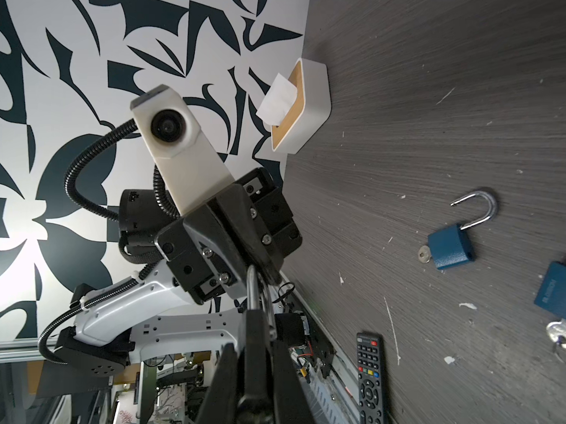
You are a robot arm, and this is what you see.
For the spot at pixel x=11, y=138 versus the black padlock at x=253, y=326, closer to the camera is the black padlock at x=253, y=326.
Relative to the camera, the spot at pixel x=465, y=346 sits at a depth of 28 cm.
The camera's distance to the spot at pixel x=219, y=90 is greater than its distance to the silver shackle at x=251, y=291 by 57 cm.
